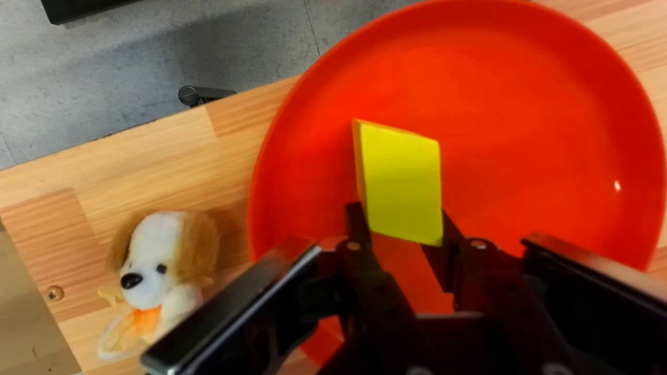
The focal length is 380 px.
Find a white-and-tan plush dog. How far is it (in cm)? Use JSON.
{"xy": [165, 245], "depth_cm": 15.6}
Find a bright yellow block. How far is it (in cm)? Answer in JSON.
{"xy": [397, 155], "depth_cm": 14.6}
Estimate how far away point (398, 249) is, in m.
0.184
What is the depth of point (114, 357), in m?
0.163
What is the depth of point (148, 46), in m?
0.680
